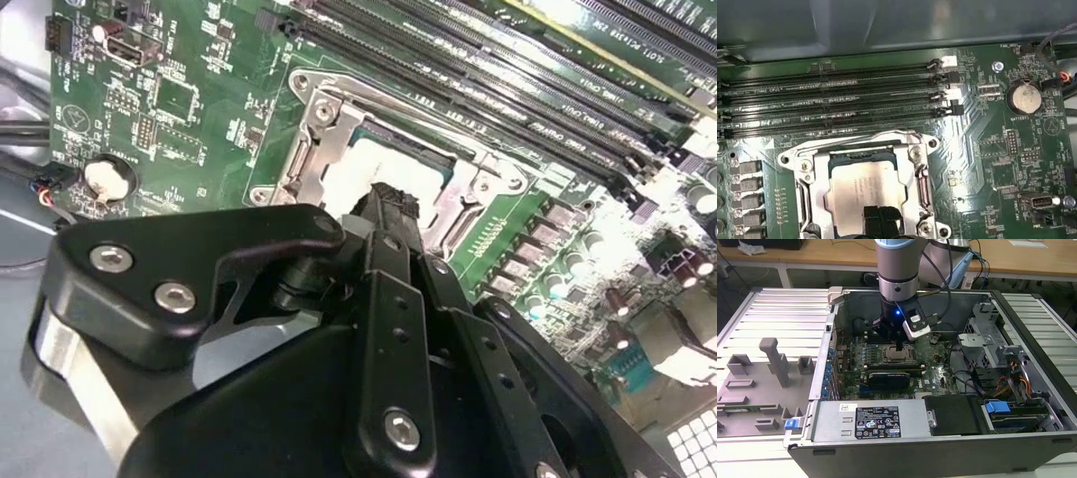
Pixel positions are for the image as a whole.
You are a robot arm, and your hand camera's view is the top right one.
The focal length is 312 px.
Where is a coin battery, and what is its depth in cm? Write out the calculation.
Position in the image: (1024, 95)
Opposite edges: (1012, 86), (1036, 110)
Size in pixels = sqrt((1036 - 1012)^2 + (110 - 86)^2) = 34 px
Physical size ≈ 2.3 cm
Depth = focal length * physical size / size in pixels = 312 * 2.3 / 34 = 21.1 cm
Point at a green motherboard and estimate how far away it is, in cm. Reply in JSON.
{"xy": [985, 167], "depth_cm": 20.2}
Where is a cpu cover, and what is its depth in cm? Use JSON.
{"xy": [857, 143], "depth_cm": 19.5}
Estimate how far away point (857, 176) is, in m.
0.19
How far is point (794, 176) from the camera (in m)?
0.19
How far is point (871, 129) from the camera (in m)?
0.20
